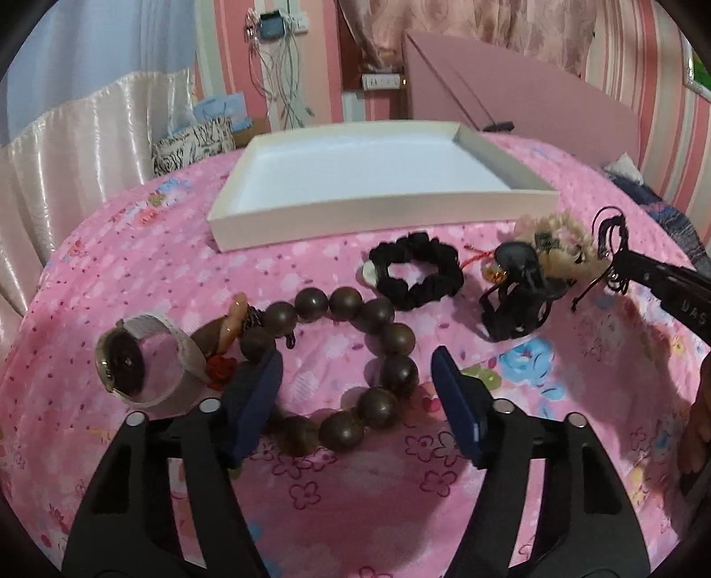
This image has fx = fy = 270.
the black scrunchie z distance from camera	0.184 meters
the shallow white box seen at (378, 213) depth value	0.206 meters
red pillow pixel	can't see any red pillow
